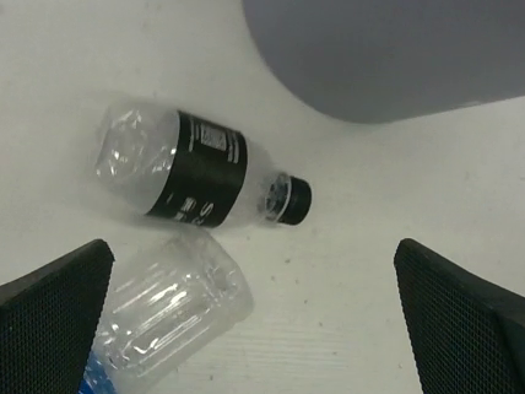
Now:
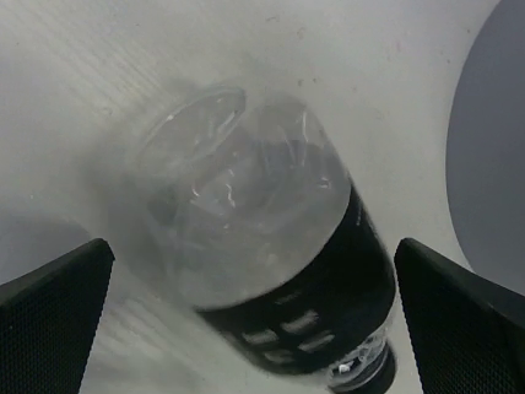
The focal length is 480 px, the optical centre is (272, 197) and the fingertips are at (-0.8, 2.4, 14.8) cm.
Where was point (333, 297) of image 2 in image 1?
[196, 184]
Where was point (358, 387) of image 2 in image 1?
[283, 212]
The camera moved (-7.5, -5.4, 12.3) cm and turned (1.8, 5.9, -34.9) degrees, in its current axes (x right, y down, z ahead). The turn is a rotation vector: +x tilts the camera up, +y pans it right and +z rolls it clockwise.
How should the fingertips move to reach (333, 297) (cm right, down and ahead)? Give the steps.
In image 1: (196, 184)
Lens distortion: small
With the camera's turn undone = (196, 184) rotated by (-1.8, -5.9, 34.9) degrees = (165, 141)
Disparity in x = 165 - 333 = -168 px
Pixels from centre = 165 - 272 = -107 px
Depth = (focal length * move right - pixels from centre * move ahead) / disparity = (480 * (-7.5) - (-107) * 12.3) / (-168) = (-3600 - (-1316.1)) / (-168) = -2283.9 / (-168) = 13.6 cm
Right of the camera = (x - centre x) * depth / focal length = (333 - 272) * 13.6 / 480 = 1.7 cm
Down from the camera = (y - centre y) * depth / focal length = (297 - 197) * 13.6 / 480 = 2.8 cm
From the fingertips = (right, down, depth) - fingertips = (1.7, 2.8, 13.6) - (-0.8, 2.4, 14.8) = (2.5, 0.4, -1.2) cm
Between the fingers? maybe
